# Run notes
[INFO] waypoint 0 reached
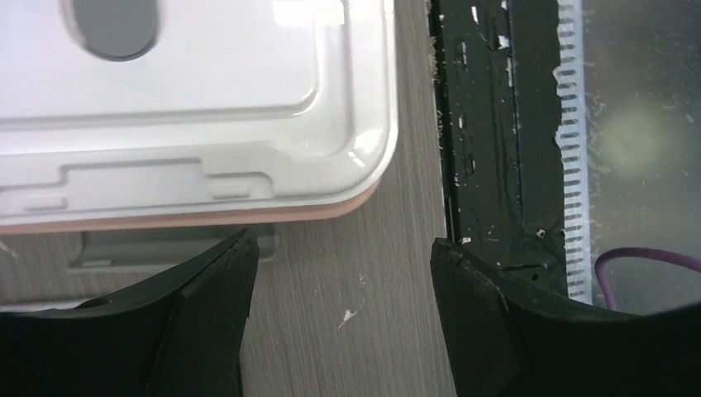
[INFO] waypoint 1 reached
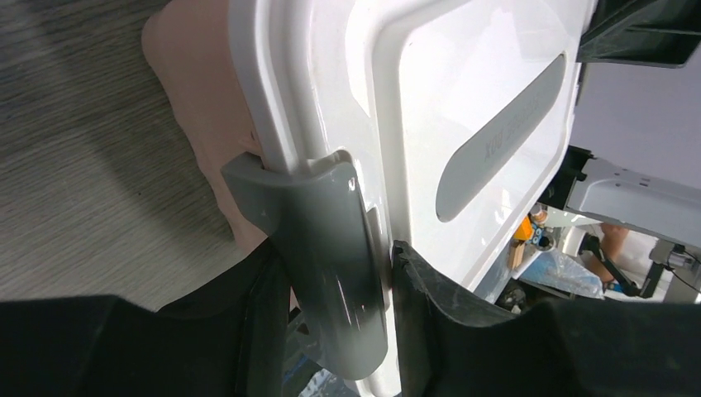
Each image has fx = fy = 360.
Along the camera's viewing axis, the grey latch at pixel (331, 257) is 11.0 cm out.
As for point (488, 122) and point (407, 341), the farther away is point (488, 122).
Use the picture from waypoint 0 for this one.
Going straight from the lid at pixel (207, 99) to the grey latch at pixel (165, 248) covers 20.8 cm.
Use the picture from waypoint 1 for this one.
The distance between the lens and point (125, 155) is 19.7 cm.
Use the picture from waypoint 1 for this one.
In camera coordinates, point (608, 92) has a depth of 67.1 cm.
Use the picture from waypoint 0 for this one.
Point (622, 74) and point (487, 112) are 13.3 cm apart.
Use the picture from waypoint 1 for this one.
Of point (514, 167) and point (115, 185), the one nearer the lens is point (115, 185).
